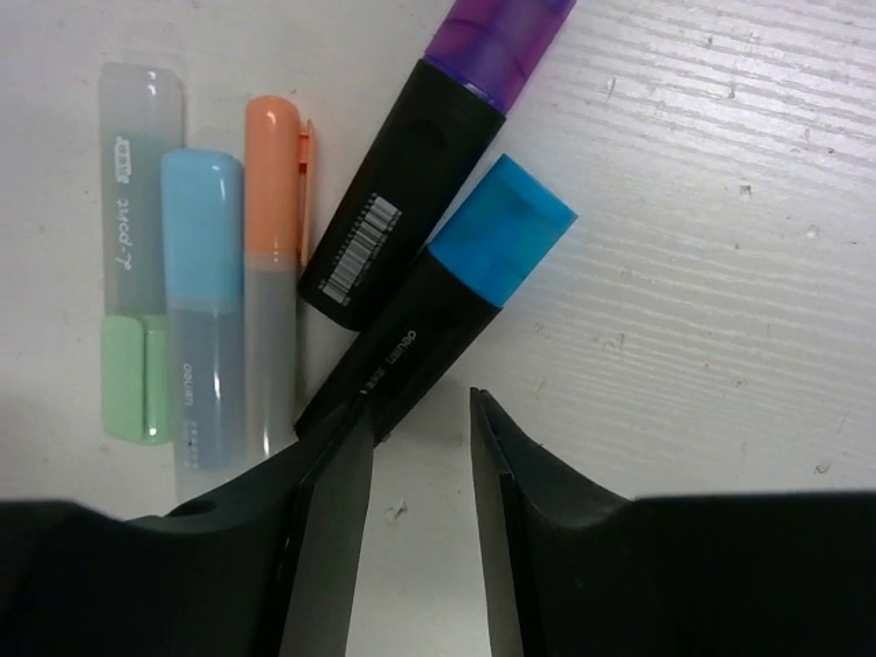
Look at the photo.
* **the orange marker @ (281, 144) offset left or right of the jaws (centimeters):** left 3.7
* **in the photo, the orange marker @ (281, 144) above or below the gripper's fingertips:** above
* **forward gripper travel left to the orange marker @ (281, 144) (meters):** 0.050
